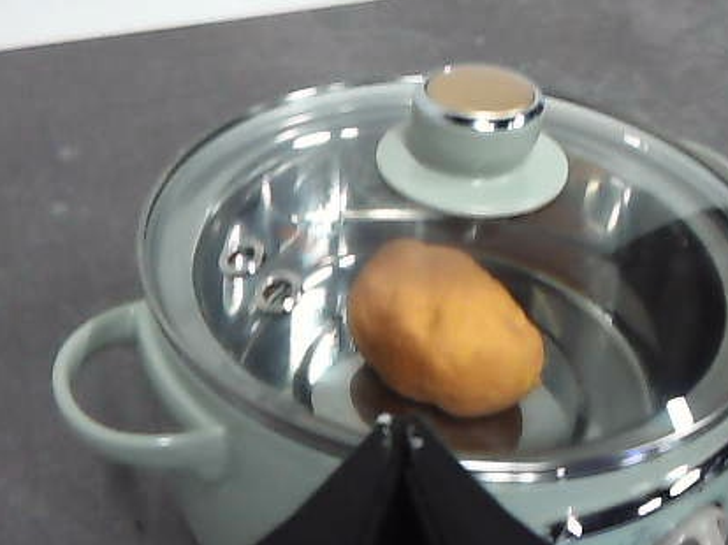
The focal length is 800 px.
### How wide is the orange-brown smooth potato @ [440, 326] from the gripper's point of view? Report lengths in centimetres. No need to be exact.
9cm, roughly.

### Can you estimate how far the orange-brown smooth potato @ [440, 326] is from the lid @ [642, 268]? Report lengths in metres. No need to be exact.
About 0.10m.

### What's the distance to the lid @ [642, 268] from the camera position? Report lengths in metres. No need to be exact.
0.35m from the camera.

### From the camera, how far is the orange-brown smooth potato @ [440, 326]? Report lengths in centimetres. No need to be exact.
Somewhere near 32cm.

